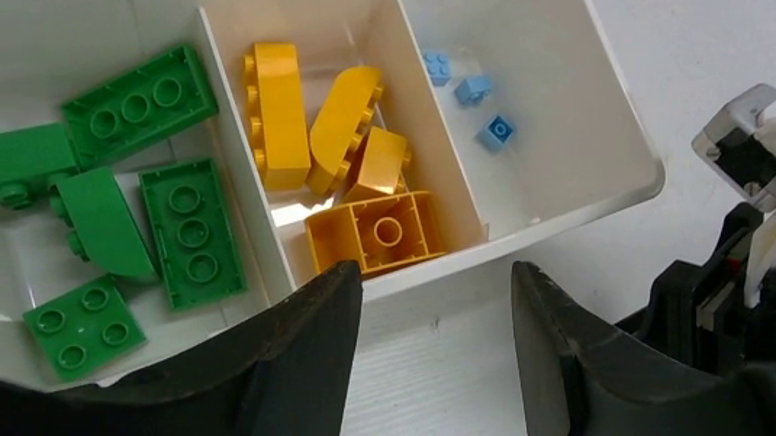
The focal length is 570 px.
Question: From the camera's view, which side of the green block @ [138, 109] should you push, left or right, to slide it toward the small blue lego @ [473, 89]?
[1] left
[2] right
Answer: 1

Question: To stop the smaller square green lego @ [83, 328] from being pushed sideways into the small blue lego @ [473, 89], which side of the smaller square green lego @ [83, 328] should a stopper go on, left or right, as the camera sees it?
[1] left
[2] right
Answer: 2

Question: Suppose someone insists the small blue lego @ [473, 89] is not farther from the camera than the smaller square green lego @ [83, 328]. Are they right or wrong?
[1] right
[2] wrong
Answer: 2

Question: Which vertical edge of the frame is not the closest one to the green block @ [138, 109], right or left?
[1] right
[2] left
Answer: 1

Question: Coming at the smaller square green lego @ [83, 328] from the side nearest the gripper: is that from the left or right in the image?
[1] left
[2] right
Answer: 2

Question: With y growing downward, would a filter keeping objects whose y is greater than the y of the green block @ [138, 109] keep the smaller square green lego @ [83, 328]?
[1] no
[2] yes
Answer: 2

